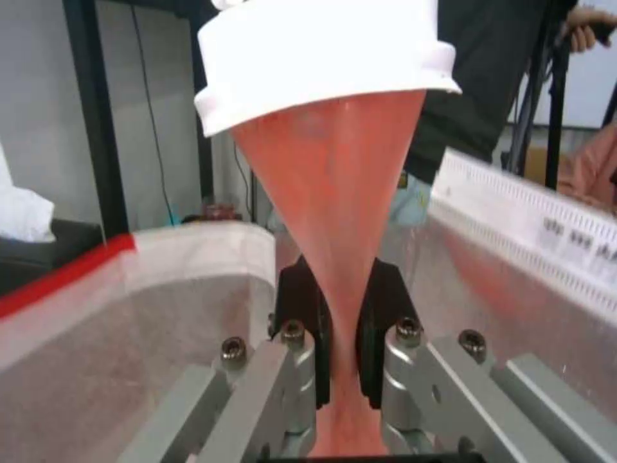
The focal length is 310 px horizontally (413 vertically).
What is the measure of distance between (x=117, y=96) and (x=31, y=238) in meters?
0.418

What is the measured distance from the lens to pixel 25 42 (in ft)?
1.994

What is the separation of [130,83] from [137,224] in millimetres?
322

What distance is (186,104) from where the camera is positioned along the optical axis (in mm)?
1140

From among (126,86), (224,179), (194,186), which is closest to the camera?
(126,86)

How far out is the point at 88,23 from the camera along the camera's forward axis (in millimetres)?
622

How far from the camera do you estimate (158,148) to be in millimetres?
1041

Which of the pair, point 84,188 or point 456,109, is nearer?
point 456,109

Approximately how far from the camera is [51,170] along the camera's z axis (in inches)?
26.99

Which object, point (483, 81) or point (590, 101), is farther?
point (590, 101)

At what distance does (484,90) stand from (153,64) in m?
0.927

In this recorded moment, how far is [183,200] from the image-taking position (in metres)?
1.207

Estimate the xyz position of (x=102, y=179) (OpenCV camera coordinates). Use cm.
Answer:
(-48.1, -9.6, 71.7)

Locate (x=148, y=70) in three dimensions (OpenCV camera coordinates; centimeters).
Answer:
(-49.8, -37.9, 95.6)

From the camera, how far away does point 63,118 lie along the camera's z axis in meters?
0.695

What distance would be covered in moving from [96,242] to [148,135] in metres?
0.451

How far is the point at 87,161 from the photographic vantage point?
766mm

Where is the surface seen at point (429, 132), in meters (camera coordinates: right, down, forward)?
(0.274, -0.175, 0.714)

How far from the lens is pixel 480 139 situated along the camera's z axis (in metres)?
0.670

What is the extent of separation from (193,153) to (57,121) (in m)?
0.542

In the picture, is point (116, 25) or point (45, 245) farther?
point (116, 25)

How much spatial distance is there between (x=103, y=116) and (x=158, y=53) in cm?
37.0

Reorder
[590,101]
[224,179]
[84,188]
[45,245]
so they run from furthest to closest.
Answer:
1. [590,101]
2. [224,179]
3. [84,188]
4. [45,245]
